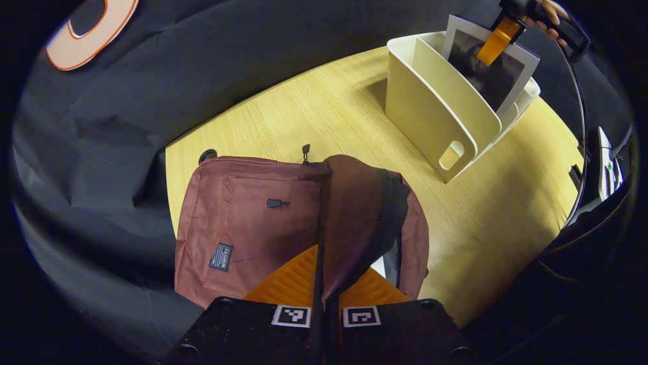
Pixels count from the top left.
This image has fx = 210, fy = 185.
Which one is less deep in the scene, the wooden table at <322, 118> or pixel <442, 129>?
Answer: pixel <442, 129>
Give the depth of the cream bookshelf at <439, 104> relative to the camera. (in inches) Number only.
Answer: 9.8
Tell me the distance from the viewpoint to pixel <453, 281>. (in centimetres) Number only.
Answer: 28.2
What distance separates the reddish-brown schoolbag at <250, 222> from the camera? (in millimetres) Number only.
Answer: 312
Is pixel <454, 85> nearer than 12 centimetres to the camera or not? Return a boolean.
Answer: False
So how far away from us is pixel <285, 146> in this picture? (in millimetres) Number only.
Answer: 429
